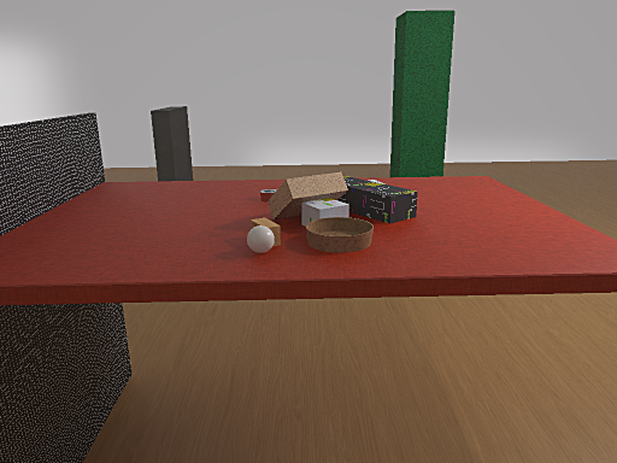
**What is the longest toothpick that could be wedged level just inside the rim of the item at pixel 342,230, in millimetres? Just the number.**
108

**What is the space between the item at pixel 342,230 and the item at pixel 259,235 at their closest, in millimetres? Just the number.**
58

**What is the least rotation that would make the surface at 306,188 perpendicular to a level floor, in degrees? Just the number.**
36

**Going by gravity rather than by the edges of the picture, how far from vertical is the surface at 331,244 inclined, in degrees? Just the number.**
7

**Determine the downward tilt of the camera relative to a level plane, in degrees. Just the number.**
17

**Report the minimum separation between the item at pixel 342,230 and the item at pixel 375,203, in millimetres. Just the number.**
89

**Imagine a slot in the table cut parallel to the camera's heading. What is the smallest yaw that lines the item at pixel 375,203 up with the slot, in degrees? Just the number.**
38

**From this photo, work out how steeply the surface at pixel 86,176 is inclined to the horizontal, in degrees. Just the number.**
90

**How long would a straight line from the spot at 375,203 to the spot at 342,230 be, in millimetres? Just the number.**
111

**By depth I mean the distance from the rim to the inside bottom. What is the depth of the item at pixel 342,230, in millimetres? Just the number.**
24

